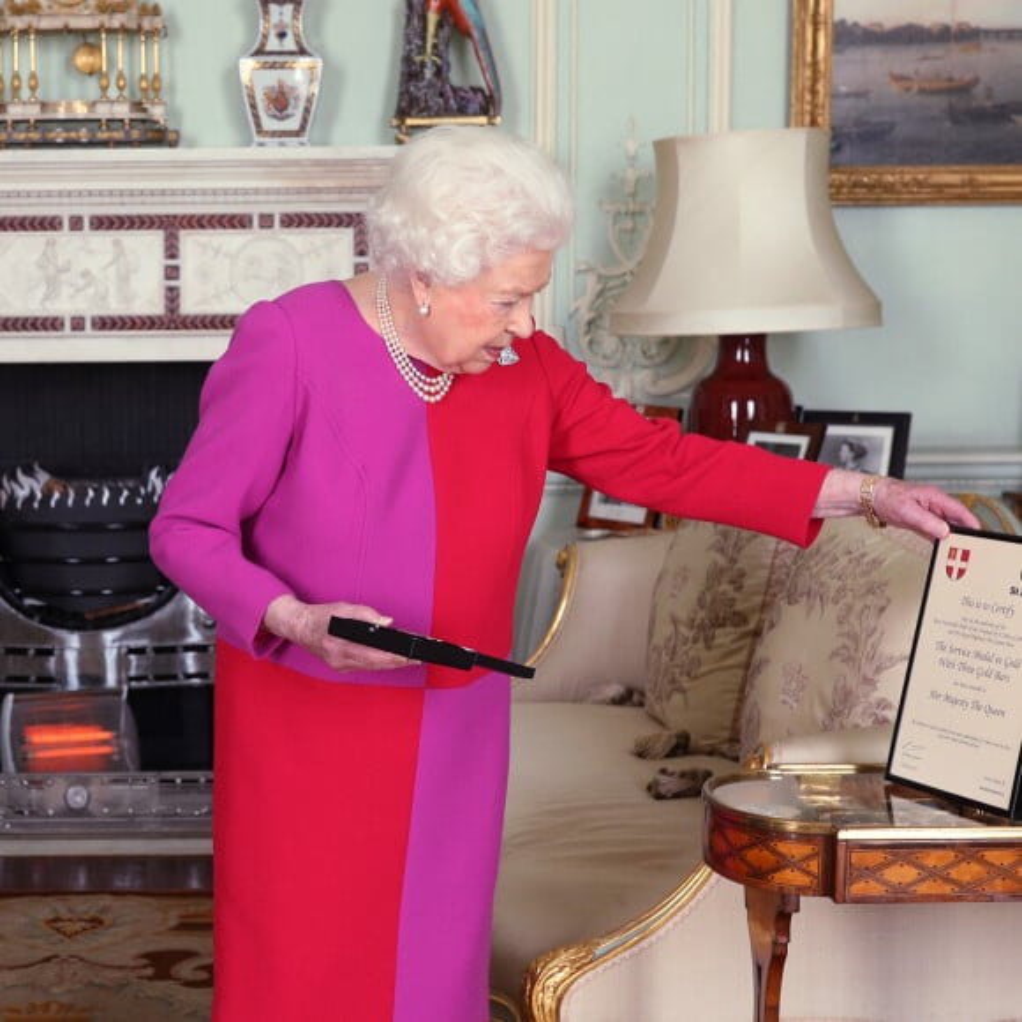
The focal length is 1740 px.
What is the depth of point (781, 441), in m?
3.957
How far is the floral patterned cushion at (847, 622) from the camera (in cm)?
262.3
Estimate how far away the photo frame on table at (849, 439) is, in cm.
403.9
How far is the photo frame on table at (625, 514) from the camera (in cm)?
457.8
